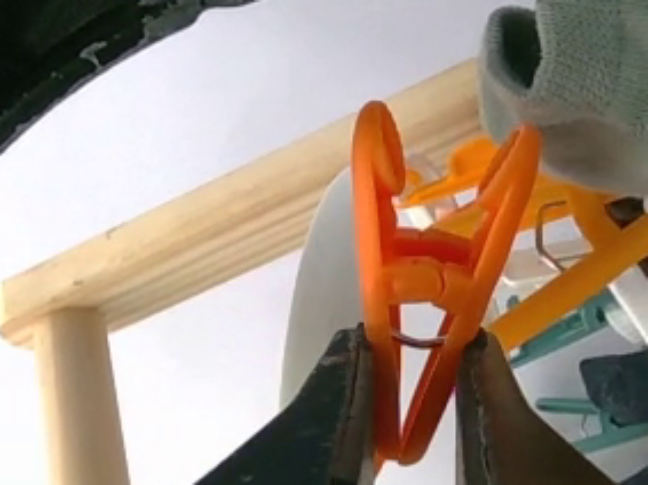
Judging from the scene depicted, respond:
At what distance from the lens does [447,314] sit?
13.1cm

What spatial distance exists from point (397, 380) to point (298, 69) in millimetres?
366

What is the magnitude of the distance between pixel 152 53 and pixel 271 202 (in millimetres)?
190

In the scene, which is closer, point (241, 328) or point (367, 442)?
point (367, 442)

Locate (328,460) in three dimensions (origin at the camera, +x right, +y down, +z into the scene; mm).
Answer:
(1, 22, 92)

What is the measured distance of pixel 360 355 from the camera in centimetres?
13.1

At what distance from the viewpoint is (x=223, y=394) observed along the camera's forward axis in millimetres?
484

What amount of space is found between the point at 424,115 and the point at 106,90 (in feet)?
0.794

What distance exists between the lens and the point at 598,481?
0.084 metres

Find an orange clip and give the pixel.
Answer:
[433,261]

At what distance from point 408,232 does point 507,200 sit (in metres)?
0.016

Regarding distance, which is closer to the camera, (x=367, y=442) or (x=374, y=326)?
(x=367, y=442)

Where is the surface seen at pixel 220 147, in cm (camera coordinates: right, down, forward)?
(-5.4, -5.1, 49.0)

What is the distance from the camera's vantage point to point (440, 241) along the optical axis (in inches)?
5.13

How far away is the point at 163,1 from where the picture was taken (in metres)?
0.108

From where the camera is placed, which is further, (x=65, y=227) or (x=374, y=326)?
(x=65, y=227)

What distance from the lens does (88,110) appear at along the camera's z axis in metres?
0.509

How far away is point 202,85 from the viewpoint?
49.2 centimetres
